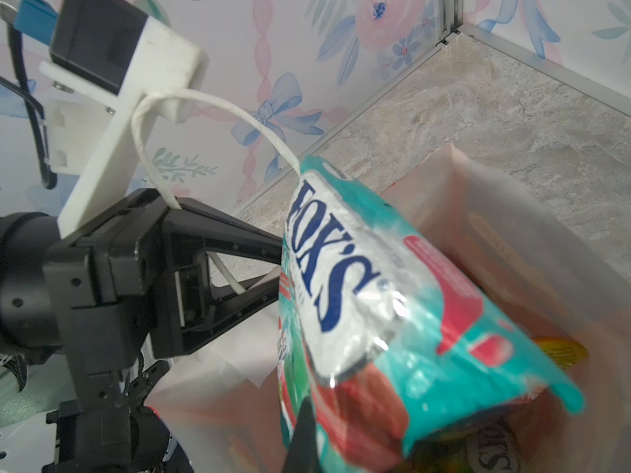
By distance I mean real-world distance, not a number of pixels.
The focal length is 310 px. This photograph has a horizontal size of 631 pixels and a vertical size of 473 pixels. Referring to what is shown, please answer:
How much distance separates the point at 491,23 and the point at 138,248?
0.67 m

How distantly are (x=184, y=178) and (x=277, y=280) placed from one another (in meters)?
0.45

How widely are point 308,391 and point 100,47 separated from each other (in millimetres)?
133

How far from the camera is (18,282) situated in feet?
0.44

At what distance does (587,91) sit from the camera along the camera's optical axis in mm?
428

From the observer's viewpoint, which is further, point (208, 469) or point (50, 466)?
point (50, 466)

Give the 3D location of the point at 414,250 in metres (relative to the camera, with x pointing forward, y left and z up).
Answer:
(0.080, -0.026, -0.004)

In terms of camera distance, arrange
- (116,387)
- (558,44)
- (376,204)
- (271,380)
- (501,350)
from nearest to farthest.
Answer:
(501,350), (376,204), (116,387), (271,380), (558,44)

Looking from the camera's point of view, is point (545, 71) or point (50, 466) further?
point (545, 71)

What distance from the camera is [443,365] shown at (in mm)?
61

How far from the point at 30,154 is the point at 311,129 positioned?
0.42 m

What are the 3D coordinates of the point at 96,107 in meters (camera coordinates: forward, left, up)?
(0.138, 0.091, 0.051)

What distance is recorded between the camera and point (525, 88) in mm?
457

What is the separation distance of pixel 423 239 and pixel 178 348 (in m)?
0.13

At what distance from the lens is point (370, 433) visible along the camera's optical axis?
0.210 ft

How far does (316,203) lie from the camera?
0.344ft

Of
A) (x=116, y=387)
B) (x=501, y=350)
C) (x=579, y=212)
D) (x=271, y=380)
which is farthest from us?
(x=579, y=212)

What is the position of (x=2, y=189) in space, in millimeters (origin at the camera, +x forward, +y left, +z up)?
(439, 411, 59)

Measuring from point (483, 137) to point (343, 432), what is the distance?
1.606ft

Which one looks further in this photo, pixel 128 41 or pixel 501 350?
pixel 128 41

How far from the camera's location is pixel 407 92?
0.54 meters

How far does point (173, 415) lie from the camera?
161 mm

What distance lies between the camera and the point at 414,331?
0.06 meters
